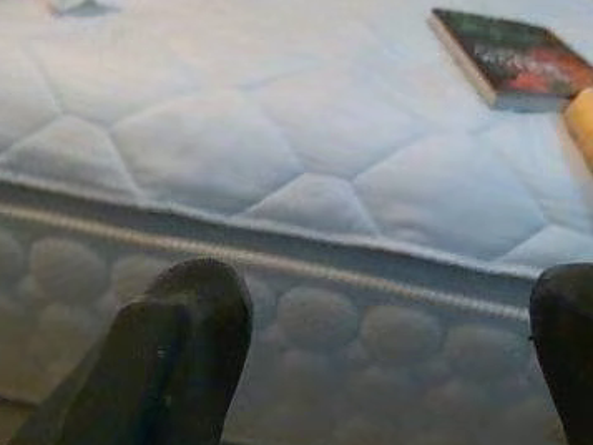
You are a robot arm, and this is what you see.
The spot at (449,7) sits 762 mm from the camera.
Relative to the camera, the spot at (160,298) sits at a depth of 86 mm.
In camera coordinates, the spot at (103,299) has a depth of 554 mm.
The vector from the spot at (449,7) to the spot at (475,268) has a length of 382 mm.
The spot at (354,306) lies at a distance from the spot at (70,298) of about 228 mm.
The range from the camera to the spot at (354,306) is 528 mm.
